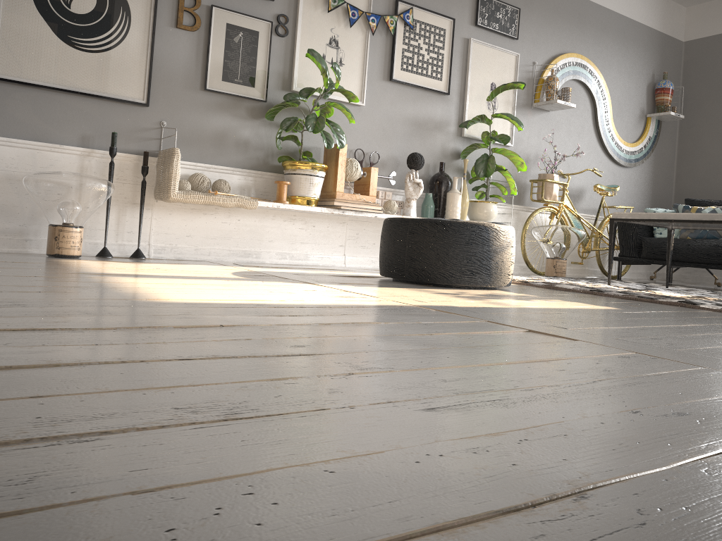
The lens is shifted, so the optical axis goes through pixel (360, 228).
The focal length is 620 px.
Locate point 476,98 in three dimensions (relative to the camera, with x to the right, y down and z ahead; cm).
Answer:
(94, -106, 510)

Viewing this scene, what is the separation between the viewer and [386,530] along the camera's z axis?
47cm

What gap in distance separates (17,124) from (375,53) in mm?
2412

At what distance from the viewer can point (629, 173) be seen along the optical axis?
6.36 m

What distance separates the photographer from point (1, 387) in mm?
781

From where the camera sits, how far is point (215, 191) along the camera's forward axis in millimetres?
3568

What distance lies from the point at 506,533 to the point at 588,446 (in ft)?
0.90

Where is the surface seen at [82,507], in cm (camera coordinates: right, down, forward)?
(-21, 21, 48)

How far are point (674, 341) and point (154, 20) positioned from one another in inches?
126

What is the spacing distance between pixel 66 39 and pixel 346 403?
3.26 metres

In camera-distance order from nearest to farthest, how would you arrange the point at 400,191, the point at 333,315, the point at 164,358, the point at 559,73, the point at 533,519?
the point at 533,519
the point at 164,358
the point at 333,315
the point at 400,191
the point at 559,73

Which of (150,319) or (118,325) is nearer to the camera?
(118,325)

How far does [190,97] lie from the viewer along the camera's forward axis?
3.80 meters

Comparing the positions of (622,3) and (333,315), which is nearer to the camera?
(333,315)

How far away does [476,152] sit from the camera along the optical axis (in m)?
5.16

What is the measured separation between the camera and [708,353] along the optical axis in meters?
1.52

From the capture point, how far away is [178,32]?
3.75 m

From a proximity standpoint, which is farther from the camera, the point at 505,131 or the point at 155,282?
the point at 505,131

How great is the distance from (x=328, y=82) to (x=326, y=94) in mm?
86

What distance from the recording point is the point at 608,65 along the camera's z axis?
6.11m

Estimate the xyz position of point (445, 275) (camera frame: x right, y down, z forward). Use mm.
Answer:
(415, 236, 3074)

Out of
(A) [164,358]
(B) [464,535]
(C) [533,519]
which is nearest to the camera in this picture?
(B) [464,535]

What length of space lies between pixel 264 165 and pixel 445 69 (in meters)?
1.75
